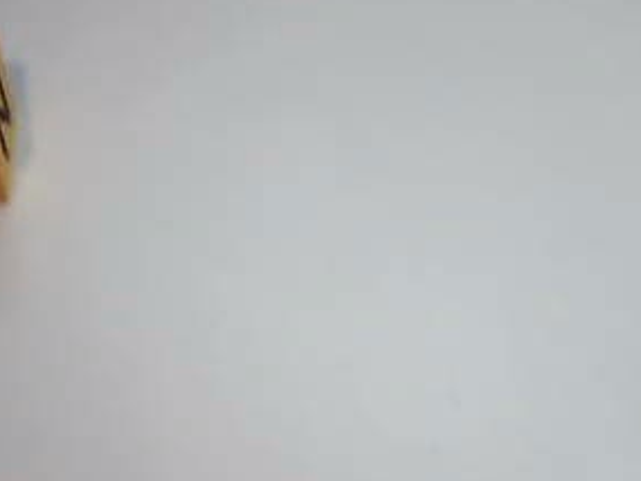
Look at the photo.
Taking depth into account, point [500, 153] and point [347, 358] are 13.6 cm apart.
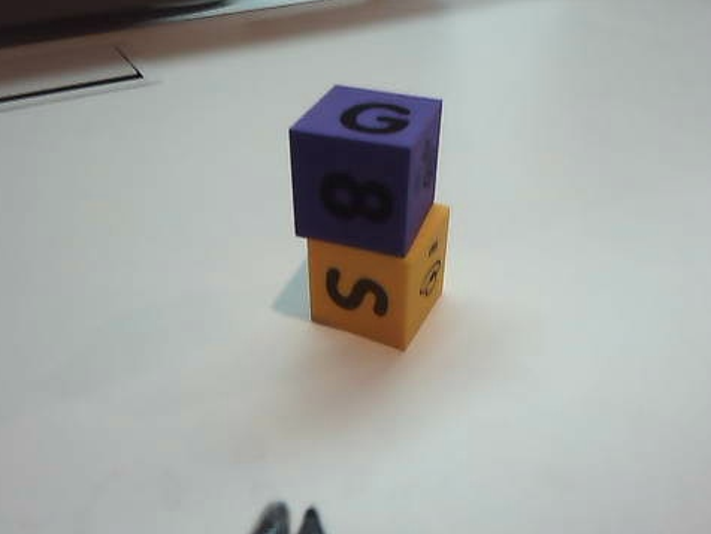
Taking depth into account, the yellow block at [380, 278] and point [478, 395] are 6.6 cm apart.
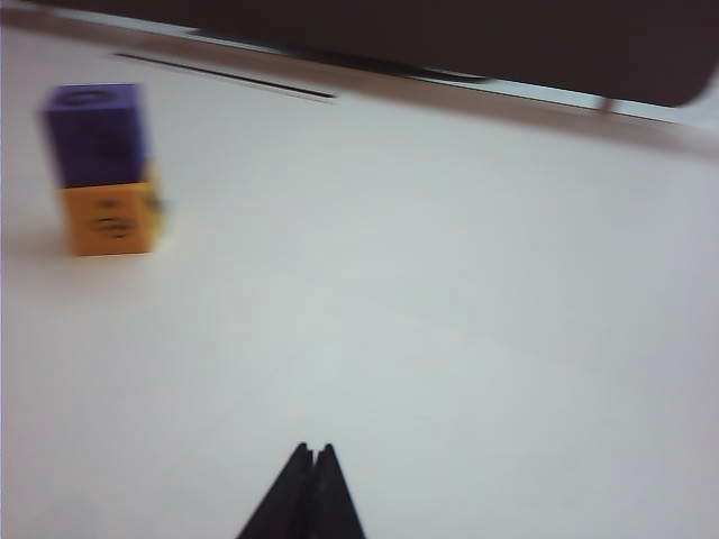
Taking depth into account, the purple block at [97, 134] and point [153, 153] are 18.4 cm apart.
